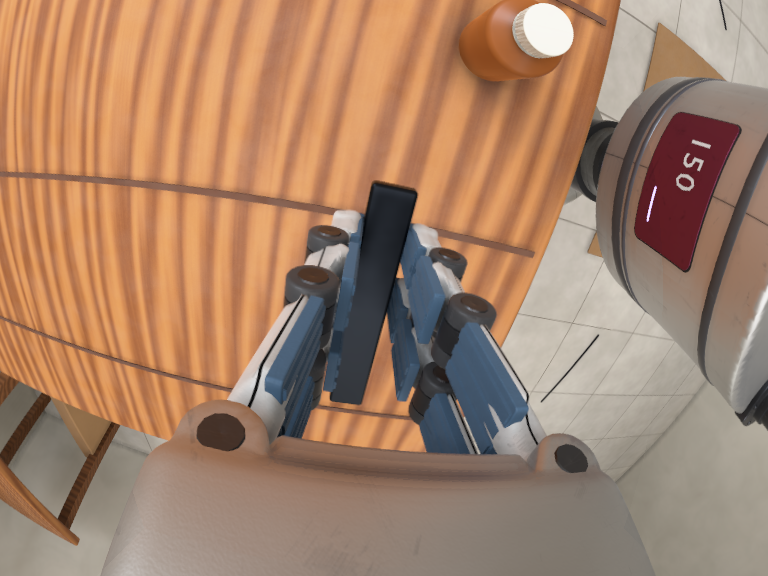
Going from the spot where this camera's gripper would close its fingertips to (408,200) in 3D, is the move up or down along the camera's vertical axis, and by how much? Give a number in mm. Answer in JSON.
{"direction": "up", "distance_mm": 35}

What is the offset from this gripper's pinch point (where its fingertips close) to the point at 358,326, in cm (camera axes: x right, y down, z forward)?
(-0.9, 2.0, 2.5)

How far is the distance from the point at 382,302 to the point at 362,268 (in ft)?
0.066

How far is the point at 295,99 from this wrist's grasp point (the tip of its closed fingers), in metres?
0.264

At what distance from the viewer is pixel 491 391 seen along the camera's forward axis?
7.7 centimetres

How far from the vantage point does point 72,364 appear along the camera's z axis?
487 millimetres

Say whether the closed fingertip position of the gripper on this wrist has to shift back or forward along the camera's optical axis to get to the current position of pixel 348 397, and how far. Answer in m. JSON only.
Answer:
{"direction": "forward", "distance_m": 0.051}

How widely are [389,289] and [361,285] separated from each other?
1.3cm

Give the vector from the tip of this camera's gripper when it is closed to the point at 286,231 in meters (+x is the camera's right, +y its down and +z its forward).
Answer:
(-0.106, -0.062, 0.236)

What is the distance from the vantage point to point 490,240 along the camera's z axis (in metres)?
0.398

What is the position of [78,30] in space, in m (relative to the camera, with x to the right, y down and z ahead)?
(-0.371, -0.312, 0.232)

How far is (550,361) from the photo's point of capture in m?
1.615

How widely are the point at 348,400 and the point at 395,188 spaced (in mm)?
125

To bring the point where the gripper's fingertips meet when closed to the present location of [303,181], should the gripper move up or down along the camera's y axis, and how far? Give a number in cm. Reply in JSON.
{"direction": "up", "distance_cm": 11.2}

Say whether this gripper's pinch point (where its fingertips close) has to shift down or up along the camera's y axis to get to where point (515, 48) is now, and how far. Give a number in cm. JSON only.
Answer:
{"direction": "up", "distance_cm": 17.5}

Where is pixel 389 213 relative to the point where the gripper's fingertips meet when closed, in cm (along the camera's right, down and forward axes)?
(0.5, -3.0, -0.3)

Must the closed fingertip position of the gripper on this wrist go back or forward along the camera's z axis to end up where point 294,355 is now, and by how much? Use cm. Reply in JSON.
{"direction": "back", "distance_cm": 8.1}

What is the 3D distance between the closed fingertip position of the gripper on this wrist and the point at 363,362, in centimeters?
5.6

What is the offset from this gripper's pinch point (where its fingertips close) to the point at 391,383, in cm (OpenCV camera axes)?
(1.4, 14.1, 35.7)

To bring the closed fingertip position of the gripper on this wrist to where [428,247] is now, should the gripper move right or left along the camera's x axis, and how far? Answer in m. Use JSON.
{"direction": "right", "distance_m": 0.020}
